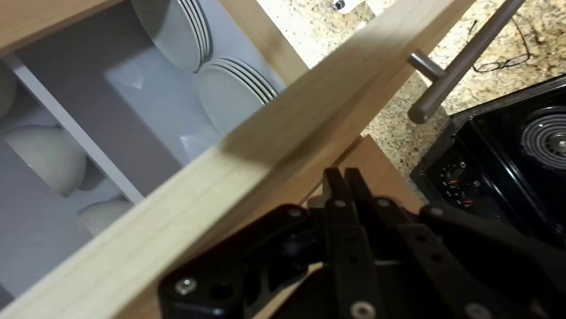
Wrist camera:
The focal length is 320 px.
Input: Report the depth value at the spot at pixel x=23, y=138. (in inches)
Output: Close to 20.5 in.
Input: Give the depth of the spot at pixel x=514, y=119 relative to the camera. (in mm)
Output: Somewhere near 916 mm.
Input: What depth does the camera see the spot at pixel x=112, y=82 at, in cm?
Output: About 70.6 cm from the camera.
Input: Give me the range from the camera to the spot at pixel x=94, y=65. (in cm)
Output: The depth is 69.7 cm.
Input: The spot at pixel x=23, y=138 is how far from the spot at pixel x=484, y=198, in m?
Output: About 1.157 m apart.
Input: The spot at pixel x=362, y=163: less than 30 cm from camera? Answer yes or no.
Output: no
